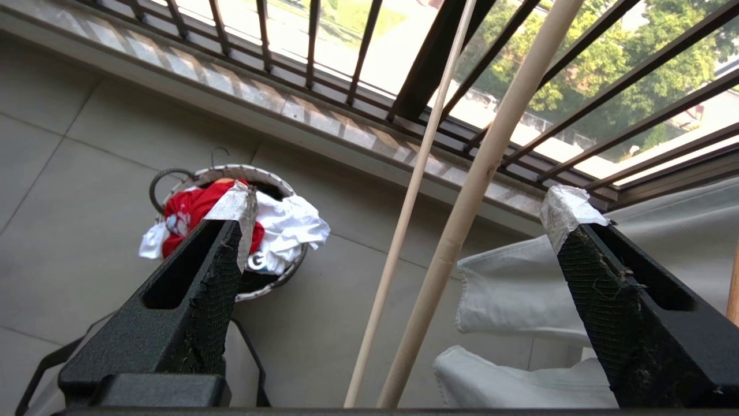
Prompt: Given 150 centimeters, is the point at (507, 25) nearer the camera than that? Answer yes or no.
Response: yes

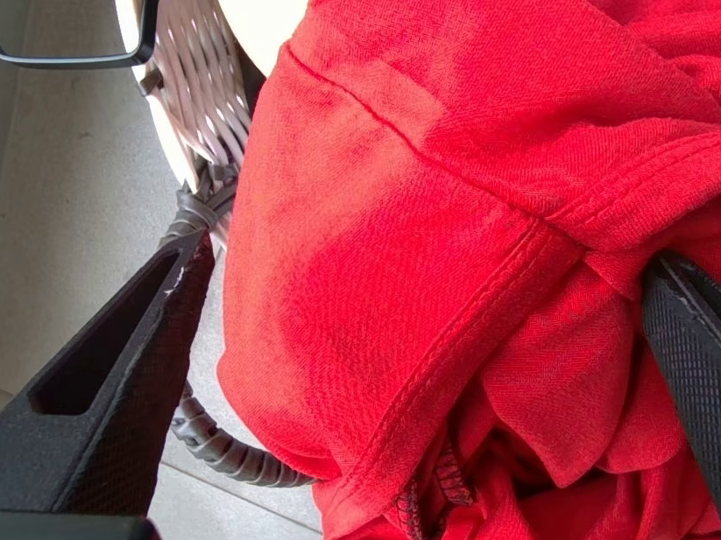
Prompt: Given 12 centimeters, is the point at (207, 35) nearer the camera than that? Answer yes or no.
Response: no

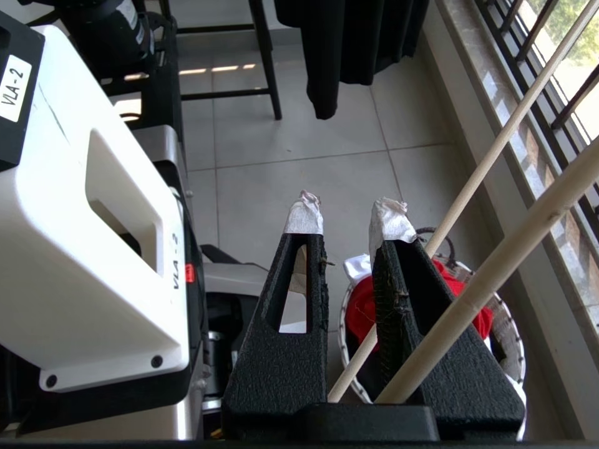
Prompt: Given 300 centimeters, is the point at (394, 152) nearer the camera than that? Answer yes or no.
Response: yes

